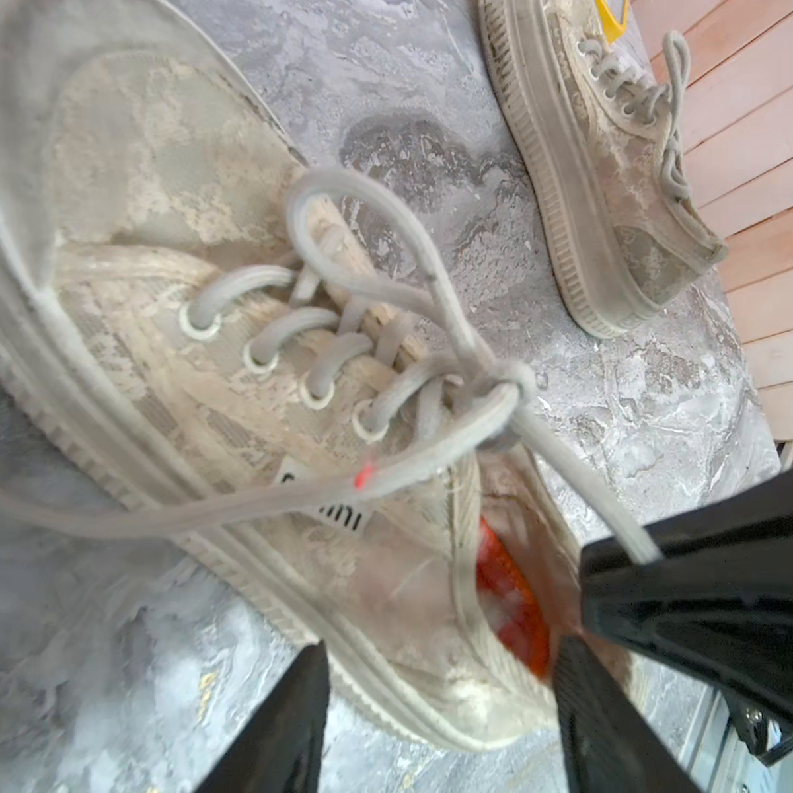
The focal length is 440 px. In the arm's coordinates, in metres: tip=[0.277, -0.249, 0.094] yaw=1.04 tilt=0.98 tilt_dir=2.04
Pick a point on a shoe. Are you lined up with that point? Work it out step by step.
Shoe: at (593, 122)
Spot straight below the gripper: (300, 618)
Error right in the image: about 0.126 m
Error up in the image: about 0.242 m
Image right, in the arm's axes = (cos(yaw), sin(yaw)) = (cos(1.04), sin(1.04)) = (0.506, 0.862)
Image up, in the arm's axes = (-sin(yaw), cos(yaw)) = (-0.862, 0.506)
Move = error right * image right + error up * image up = 0.126 * (0.506, 0.862) + 0.242 * (-0.862, 0.506) = (-0.145, 0.231) m
Target = tip + move = (0.277, -0.249) + (-0.145, 0.231) = (0.132, -0.018) m
Distance to move = sqrt((-0.145)^2 + 0.231^2) = 0.273 m
Lined up (within 0.02 m)? 0.273 >= 0.02, so no
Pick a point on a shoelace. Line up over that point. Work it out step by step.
Shoelace: at (624, 78)
Spot straight below the gripper: (300, 618)
Error right in the image: about 0.143 m
Error up in the image: about 0.274 m
Image right, in the arm's axes = (cos(yaw), sin(yaw)) = (cos(1.04), sin(1.04)) = (0.506, 0.862)
Image up, in the arm's axes = (-sin(yaw), cos(yaw)) = (-0.862, 0.506)
Move = error right * image right + error up * image up = 0.143 * (0.506, 0.862) + 0.274 * (-0.862, 0.506) = (-0.164, 0.262) m
Target = tip + move = (0.277, -0.249) + (-0.164, 0.262) = (0.113, 0.013) m
Distance to move = sqrt((-0.164)^2 + 0.262^2) = 0.309 m
Lined up before the move (within 0.02 m)? 0.309 >= 0.02, so no
